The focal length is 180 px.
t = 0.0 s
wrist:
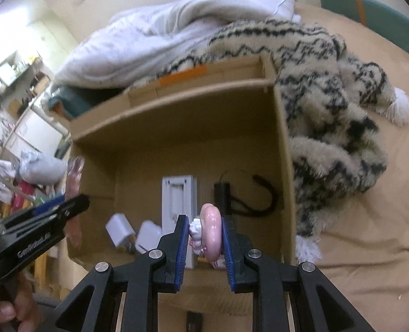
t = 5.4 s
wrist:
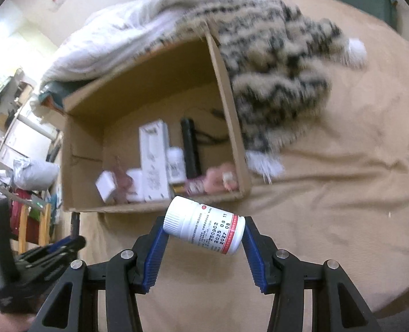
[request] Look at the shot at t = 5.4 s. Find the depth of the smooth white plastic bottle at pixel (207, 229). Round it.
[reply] Approximately 10 cm.
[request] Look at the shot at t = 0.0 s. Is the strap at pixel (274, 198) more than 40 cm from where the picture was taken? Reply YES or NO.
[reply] NO
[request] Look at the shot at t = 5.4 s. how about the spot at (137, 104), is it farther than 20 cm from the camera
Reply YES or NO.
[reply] YES
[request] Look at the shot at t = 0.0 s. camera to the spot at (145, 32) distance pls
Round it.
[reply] Somewhere near 59 cm.
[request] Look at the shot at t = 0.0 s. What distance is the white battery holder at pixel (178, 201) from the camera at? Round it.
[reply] It's 22 cm away.
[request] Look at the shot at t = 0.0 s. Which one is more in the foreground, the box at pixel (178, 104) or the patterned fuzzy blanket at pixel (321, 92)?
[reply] The box, by the look of it.
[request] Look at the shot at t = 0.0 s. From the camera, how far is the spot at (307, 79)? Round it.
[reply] That's 21 cm.
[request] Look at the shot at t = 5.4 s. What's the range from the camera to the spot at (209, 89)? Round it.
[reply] About 26 cm from the camera.
